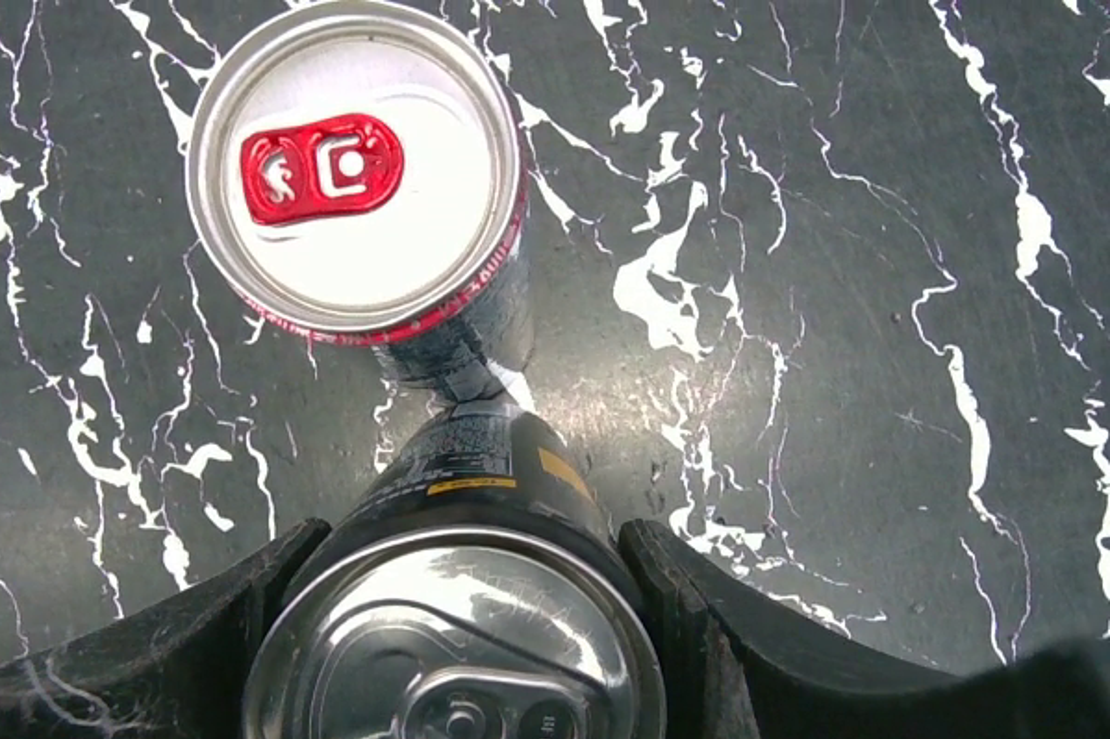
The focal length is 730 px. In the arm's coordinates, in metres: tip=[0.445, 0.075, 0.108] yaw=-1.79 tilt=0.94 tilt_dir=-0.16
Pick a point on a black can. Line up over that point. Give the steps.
Black can: pixel (456, 688)
Where the gripper would land: (478, 533)
Offset right in the image: about 0.004 m
Offset up in the image: about -0.017 m
Image right, in the arm's axes = (cos(yaw), sin(yaw)) = (cos(-1.79), sin(-1.79)) = (-0.217, -0.976)
Image up, in the arm's axes = (-sin(yaw), cos(yaw)) = (0.976, -0.217)
Move = offset right * image right + offset up * image up = 0.004 * (-0.217, -0.976) + (-0.017) * (0.976, -0.217) = (-0.017, 0.000) m
Goal = tip + move = (0.445, 0.075) + (-0.017, 0.000) = (0.428, 0.075) m
Distance to move = sqrt((-0.017)^2 + 0.000^2) = 0.017 m
Already lined up (within 0.02 m)? 0.017 < 0.02, so yes
